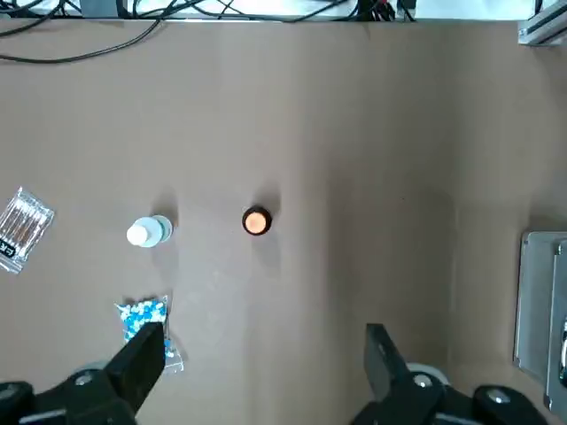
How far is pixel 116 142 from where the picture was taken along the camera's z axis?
0.58 m

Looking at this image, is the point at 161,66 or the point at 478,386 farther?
the point at 478,386

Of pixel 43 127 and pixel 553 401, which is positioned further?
pixel 43 127

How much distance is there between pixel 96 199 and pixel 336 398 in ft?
1.79

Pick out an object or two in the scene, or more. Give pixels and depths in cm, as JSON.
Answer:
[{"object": "brown bottle", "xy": [256, 221], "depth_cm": 49.6}]

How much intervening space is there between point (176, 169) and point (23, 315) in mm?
366

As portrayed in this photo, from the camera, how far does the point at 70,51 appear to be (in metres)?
0.57

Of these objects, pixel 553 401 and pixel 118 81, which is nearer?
pixel 553 401

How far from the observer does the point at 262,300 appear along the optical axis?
0.60 metres

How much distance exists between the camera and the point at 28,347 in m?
0.59

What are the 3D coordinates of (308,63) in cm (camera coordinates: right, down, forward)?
(4.0, -26.2, 58.2)

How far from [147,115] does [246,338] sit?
0.42 metres

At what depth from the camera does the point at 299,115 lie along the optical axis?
58.6 centimetres

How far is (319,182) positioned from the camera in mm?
592

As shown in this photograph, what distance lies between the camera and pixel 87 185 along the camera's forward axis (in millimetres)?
580

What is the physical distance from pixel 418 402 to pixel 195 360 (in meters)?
0.59

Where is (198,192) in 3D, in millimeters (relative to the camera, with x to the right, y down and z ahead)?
(-148, -42, 587)

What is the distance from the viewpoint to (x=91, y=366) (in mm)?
595
